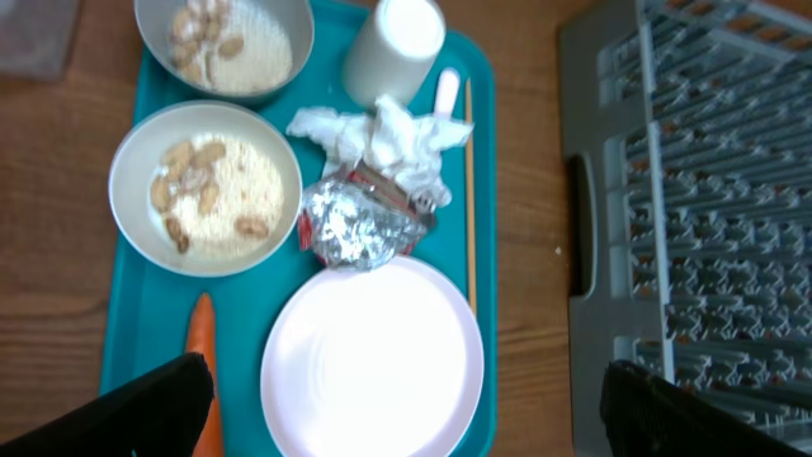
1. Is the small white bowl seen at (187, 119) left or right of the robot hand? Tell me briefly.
I'm going with left.
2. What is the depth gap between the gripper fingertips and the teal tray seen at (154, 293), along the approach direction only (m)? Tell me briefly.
0.174 m in the pointing direction.
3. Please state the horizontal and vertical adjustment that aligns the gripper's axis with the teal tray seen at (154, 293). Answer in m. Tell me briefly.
Move 0.182 m to the left and 0.100 m down.
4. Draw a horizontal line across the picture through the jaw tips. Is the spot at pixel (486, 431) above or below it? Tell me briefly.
The spot at pixel (486, 431) appears below the jaw tips in the picture.
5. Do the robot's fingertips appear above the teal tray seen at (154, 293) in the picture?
No.
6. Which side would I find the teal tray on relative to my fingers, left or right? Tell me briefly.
Left, judging by the image.
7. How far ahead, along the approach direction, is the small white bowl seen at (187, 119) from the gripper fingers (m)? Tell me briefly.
Something like 0.224 m.
